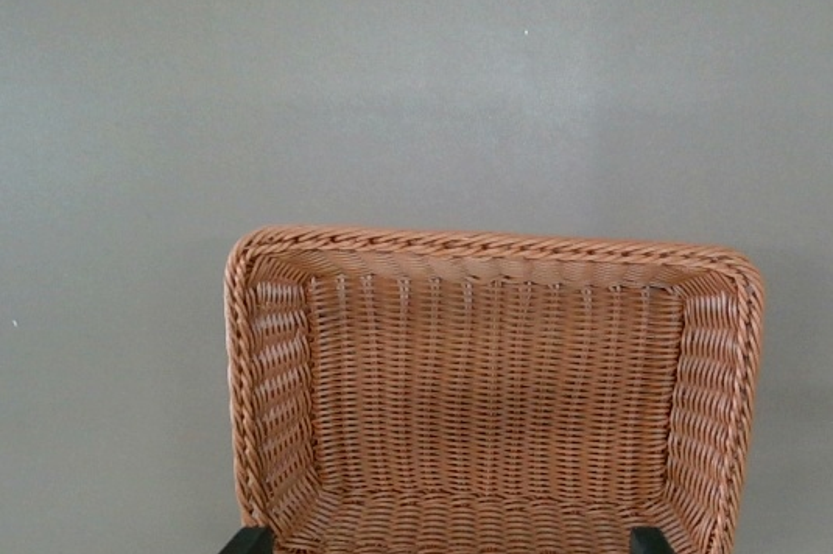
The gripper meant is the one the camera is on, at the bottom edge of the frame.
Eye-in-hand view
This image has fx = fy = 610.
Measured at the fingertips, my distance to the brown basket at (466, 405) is 0.29 meters.
